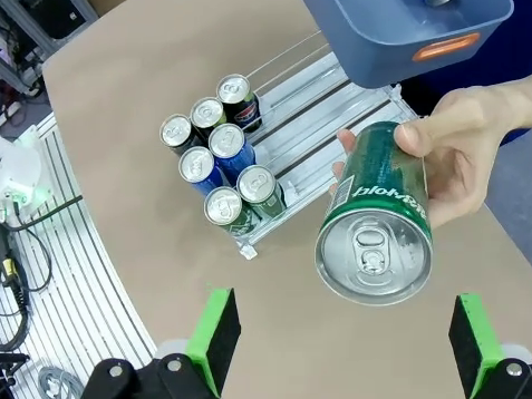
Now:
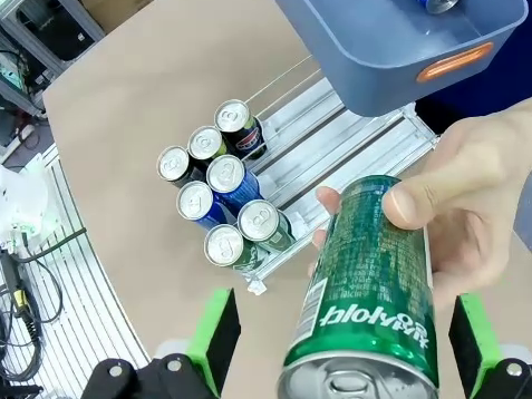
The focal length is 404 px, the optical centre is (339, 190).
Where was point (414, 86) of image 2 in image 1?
[409, 64]
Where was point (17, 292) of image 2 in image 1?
[6, 261]
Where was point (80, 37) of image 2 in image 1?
[72, 16]
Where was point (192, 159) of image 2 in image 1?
[194, 128]
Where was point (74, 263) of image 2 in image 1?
[64, 232]
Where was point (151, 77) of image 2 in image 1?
[151, 53]
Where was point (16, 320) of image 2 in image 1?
[3, 289]
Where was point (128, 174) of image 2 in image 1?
[126, 144]
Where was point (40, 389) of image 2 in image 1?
[26, 358]
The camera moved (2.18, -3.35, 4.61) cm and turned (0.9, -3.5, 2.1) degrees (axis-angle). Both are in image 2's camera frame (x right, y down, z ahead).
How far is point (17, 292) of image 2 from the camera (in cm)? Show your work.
In image 1: (6, 261)
Lens distortion: too large to triangulate
Estimated depth: about 71.5 cm
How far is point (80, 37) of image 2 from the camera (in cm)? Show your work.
In image 1: (72, 16)
Lens distortion: too large to triangulate
Estimated depth: about 163.0 cm
